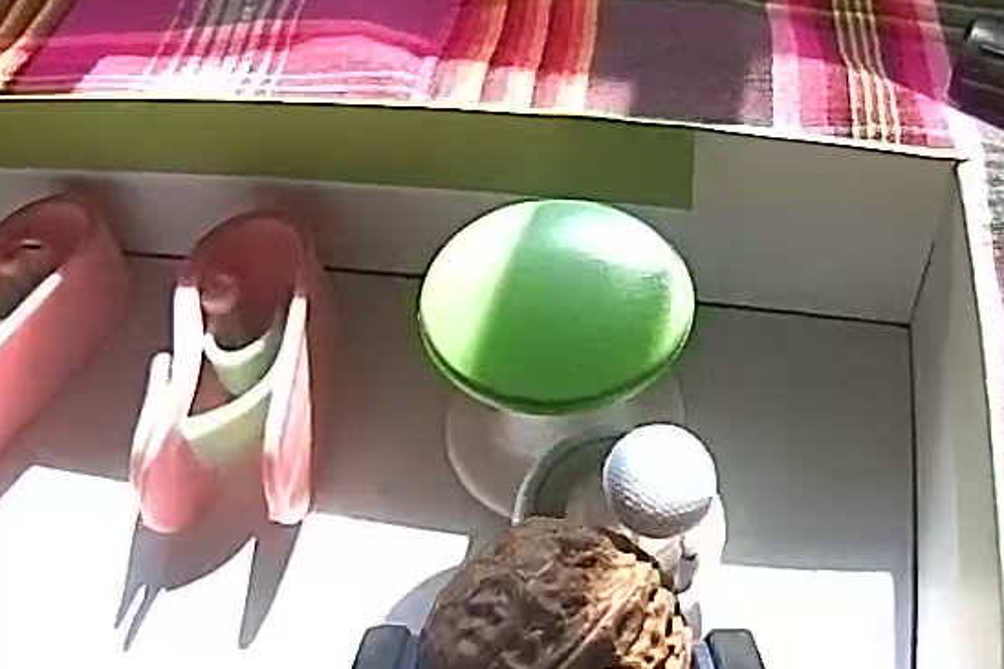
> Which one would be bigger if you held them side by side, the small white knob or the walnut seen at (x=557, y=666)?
walnut
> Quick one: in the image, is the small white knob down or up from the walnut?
up
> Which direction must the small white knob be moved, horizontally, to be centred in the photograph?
left
